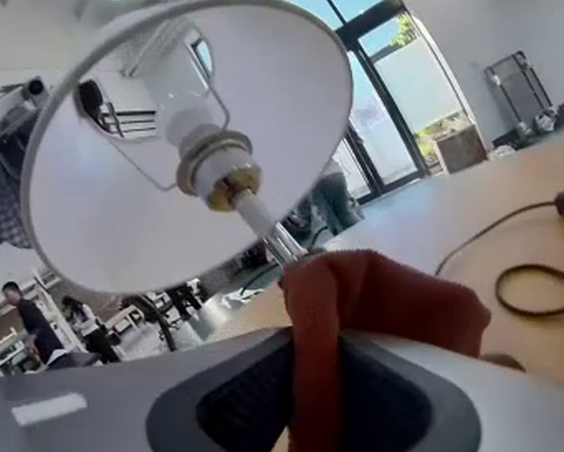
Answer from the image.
Operator: Estimate, in the real 3D scene, the distance from the spot at pixel (227,297) to the spot at pixel (546,300). Give it in meters.
Robot: roughly 3.6 m
Operator: Estimate, in the real 3D scene, the distance from the spot at pixel (394,30) to the spot at pixel (397,88). Give it in meters.
Robot: roughly 0.8 m
Operator: Estimate, in the real 3D scene, the distance from the spot at pixel (258,259) to the spot at pixel (487,259). Give it in meters.
Robot: roughly 3.9 m
Operator: Hey, which is nearer the camera, the spot at pixel (258,259) or the spot at pixel (368,159)?
Robot: The spot at pixel (368,159) is closer to the camera.
Operator: How much distance separates the camera from the spot at pixel (487,259) in meters?
Robot: The depth is 0.2 m.
Operator: Looking at this photo, is the spot at pixel (546,300) farther from the camera than the spot at pixel (227,297)?
Robot: no
Operator: Report the depth value at the spot at pixel (397,88). Give it in meters.
Robot: Roughly 2.9 m from the viewpoint.
